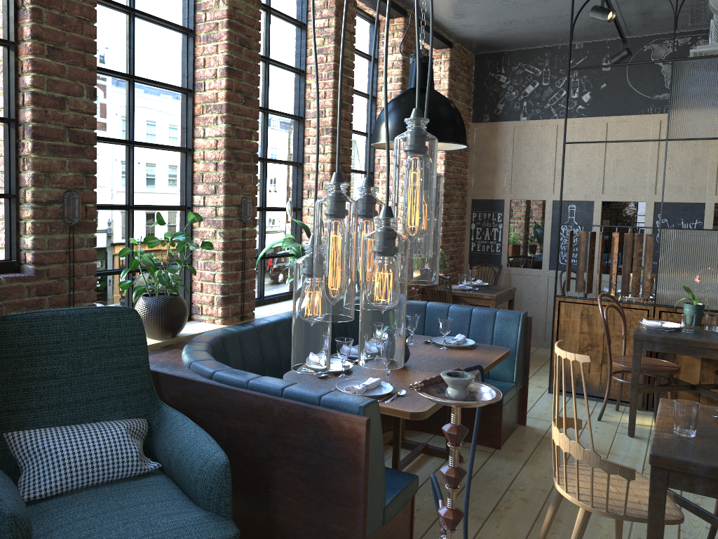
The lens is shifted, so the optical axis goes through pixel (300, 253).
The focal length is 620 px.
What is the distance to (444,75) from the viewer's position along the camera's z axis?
653 centimetres

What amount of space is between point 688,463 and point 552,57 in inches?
223

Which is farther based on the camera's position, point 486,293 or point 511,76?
point 511,76

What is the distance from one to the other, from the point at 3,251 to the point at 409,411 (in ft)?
6.05

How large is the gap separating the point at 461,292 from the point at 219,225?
3219mm

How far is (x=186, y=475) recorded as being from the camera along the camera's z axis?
7.16 ft

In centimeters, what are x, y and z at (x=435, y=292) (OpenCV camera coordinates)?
(129, 37, 588)

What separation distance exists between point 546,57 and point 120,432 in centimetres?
621

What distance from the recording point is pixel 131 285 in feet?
10.7

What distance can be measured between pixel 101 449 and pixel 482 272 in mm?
5749

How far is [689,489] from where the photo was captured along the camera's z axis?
205cm

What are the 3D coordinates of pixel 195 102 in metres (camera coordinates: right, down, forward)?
(-0.62, -0.88, 3.63)

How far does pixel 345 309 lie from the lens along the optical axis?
3.63 feet

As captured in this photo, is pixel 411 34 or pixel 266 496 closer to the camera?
pixel 266 496

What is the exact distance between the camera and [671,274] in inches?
185

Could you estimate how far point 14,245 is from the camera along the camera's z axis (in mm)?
2590

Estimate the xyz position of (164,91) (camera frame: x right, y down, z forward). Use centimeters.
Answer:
(-77, -91, 349)

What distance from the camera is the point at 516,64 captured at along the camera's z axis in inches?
272

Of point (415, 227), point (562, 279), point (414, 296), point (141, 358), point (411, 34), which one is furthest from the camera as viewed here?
point (562, 279)

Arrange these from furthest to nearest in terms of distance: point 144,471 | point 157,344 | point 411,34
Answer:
point 411,34 > point 157,344 > point 144,471

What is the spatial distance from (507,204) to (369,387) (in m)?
4.73

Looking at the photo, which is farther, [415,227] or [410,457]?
[410,457]

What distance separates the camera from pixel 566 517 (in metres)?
3.10
